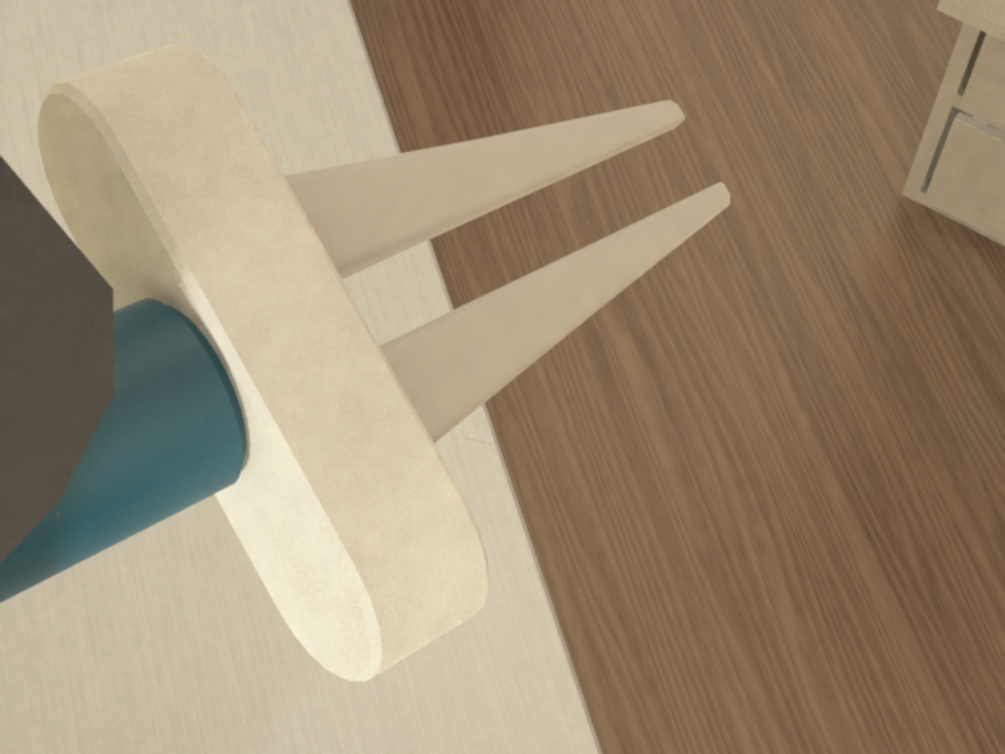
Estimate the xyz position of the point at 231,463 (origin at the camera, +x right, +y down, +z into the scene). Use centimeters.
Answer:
(-5.6, 1.8, 33.1)

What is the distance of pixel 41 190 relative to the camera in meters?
0.795

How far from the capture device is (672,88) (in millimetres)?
1855

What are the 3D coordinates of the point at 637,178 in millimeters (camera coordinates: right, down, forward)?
(150, -221, 1784)

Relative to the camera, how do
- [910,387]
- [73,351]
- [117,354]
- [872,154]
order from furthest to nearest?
[872,154] > [910,387] > [117,354] > [73,351]

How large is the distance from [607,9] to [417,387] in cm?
163.2

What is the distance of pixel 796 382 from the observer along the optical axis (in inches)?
64.75

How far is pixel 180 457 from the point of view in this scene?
1.051ft

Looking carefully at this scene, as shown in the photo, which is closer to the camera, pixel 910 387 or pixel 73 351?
pixel 73 351

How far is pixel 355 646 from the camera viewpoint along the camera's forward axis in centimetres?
33.4

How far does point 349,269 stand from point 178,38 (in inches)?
20.76

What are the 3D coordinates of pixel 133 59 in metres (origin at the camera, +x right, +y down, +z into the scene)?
(-0.080, -0.069, 0.346)

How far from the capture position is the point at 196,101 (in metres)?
0.338

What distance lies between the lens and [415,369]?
359mm

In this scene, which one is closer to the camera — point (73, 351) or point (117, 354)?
point (73, 351)

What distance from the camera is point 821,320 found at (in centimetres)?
168.6

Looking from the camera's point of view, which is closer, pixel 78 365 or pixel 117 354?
pixel 78 365

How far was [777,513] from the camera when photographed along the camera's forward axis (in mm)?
1564

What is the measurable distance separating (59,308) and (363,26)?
1.747 metres

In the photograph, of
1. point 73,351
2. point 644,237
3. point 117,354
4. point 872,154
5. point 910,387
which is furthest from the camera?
point 872,154

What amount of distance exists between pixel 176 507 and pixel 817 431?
134.1 cm

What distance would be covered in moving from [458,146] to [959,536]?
50.04 inches

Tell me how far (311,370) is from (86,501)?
5.2 centimetres
